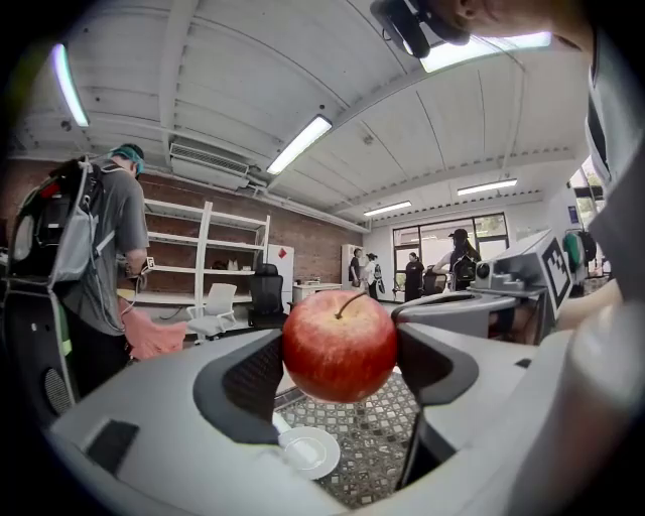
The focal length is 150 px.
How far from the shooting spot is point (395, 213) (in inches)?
164.44

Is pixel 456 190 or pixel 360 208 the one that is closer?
pixel 456 190

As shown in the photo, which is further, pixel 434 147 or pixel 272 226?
pixel 272 226

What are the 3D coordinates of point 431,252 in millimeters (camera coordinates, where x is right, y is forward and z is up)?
(2922, 3915, 74)

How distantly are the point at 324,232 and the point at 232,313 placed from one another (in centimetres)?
293.4

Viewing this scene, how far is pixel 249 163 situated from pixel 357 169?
1725mm

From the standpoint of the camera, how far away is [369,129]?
146.9 centimetres

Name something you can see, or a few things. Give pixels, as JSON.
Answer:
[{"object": "apple", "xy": [339, 344]}, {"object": "small white plate", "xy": [307, 450]}]

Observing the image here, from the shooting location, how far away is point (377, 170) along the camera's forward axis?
2288 mm

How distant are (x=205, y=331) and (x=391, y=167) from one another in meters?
3.307

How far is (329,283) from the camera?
3.678m

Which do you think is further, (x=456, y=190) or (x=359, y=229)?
(x=359, y=229)

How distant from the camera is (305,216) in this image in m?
3.557

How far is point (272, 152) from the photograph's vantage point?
1855 millimetres

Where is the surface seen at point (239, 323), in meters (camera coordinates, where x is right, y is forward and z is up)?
(-1.329, 1.903, -0.992)

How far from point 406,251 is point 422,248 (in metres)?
0.504

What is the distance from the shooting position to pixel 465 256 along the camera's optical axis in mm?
1189

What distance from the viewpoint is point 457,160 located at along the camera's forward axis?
1.697 metres
